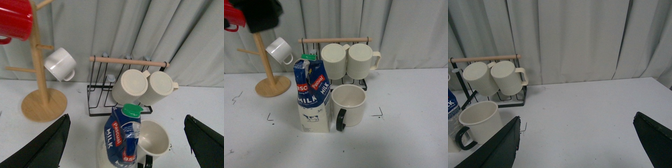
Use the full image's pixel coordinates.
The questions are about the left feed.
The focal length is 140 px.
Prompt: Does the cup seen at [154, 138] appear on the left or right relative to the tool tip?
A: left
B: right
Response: B

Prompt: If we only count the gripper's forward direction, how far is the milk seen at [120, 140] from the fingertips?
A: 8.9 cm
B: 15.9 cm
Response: A

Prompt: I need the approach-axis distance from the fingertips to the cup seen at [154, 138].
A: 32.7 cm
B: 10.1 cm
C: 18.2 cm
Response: C

